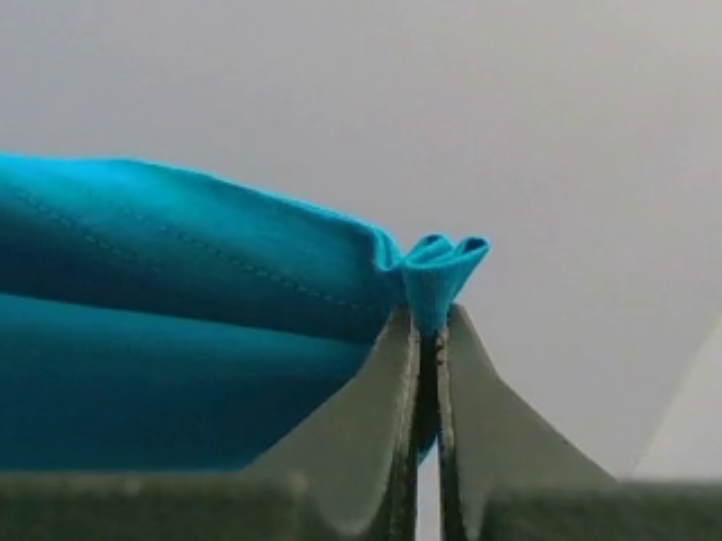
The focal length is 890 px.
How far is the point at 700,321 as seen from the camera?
2.815ft

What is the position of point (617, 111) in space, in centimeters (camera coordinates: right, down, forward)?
(23.9, -14.8, 80.3)

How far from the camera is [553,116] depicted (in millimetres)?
799

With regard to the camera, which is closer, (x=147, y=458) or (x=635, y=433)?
(x=147, y=458)

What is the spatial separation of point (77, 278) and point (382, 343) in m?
0.06

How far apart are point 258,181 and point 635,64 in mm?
361

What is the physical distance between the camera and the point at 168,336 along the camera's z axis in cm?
15.5

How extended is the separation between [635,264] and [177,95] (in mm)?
452

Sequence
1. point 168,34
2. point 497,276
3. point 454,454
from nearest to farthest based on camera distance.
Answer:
point 454,454 < point 168,34 < point 497,276

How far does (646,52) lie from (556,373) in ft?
1.03

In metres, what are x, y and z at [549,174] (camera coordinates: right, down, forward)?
(0.176, -0.089, 0.811)

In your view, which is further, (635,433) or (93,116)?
(635,433)

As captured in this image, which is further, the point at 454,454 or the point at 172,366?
the point at 172,366

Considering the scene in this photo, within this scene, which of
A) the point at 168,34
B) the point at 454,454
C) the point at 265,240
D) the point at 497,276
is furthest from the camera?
the point at 497,276

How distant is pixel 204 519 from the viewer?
0.03m

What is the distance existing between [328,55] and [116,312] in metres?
0.65

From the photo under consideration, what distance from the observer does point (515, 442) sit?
88mm

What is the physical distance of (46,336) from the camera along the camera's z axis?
15.6cm

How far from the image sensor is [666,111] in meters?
0.81

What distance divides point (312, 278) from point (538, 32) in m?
0.68

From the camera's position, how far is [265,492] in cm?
3.6

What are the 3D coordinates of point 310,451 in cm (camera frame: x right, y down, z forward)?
(-0.5, 1.7, 8.8)

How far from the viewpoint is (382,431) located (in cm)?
9.3
